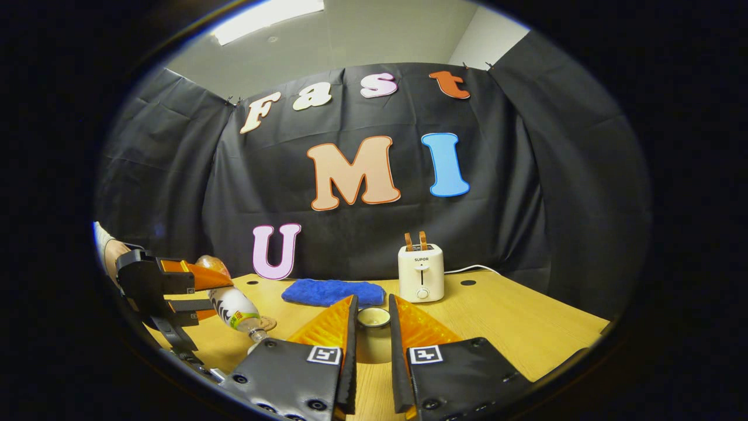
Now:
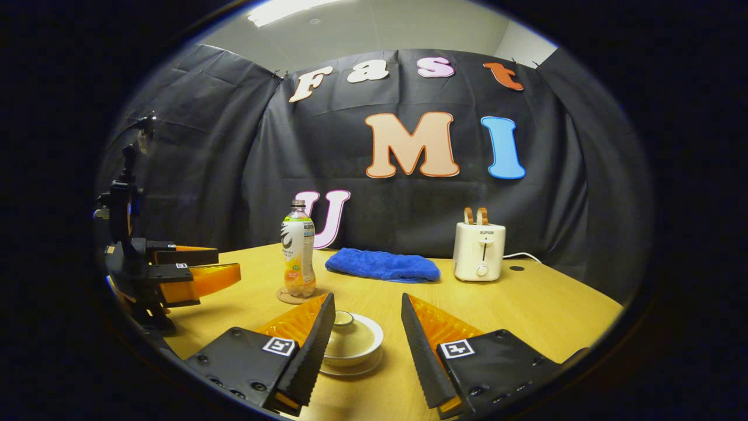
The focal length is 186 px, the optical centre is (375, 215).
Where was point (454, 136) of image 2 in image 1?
[393, 160]
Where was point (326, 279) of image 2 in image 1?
[283, 309]
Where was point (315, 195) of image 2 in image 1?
[270, 229]
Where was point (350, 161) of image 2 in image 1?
[297, 194]
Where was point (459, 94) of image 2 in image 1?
[400, 113]
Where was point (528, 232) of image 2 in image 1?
[478, 245]
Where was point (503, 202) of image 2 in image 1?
[448, 220]
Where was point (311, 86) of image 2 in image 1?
[259, 116]
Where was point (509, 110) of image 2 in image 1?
[452, 123]
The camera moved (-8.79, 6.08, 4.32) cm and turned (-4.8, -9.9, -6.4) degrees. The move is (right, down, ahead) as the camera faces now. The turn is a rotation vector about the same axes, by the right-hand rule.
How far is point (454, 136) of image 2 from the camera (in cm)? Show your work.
Same point in image 1: (393, 160)
Lens distortion: too large to triangulate
Depth by eye ≈ 64.8 cm
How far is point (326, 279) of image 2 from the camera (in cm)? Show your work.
Same point in image 1: (283, 309)
Lens distortion: too large to triangulate
Depth by eye ≈ 45.7 cm
